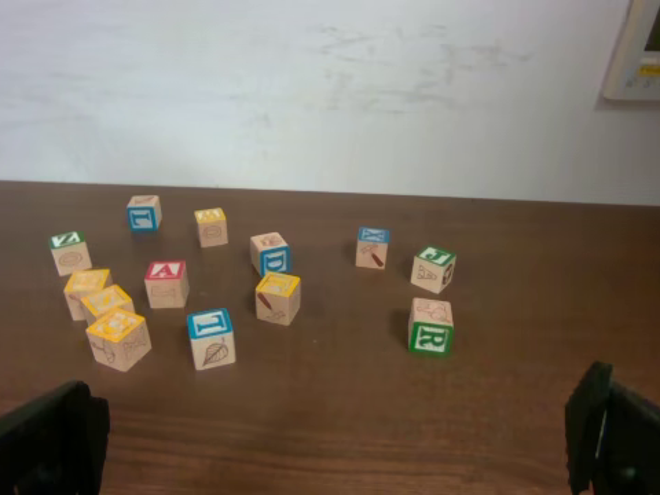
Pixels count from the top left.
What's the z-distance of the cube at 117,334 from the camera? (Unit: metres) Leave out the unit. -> 0.32
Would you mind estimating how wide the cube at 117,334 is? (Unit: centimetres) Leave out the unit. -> 5
